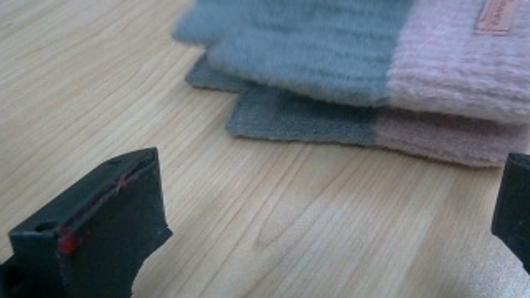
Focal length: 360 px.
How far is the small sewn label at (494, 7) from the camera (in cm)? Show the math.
True size ≈ 1.0 cm
Edges: (485, 4), (513, 14)
Apparent size = √((513 − 485)² + (14 − 4)²) = 30 px
Depth = focal length × true size / apparent size = 360 × 1.0 / 30 = 12.0 cm
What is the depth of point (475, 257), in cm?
11.5
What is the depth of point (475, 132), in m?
0.130
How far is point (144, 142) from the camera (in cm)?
17.0
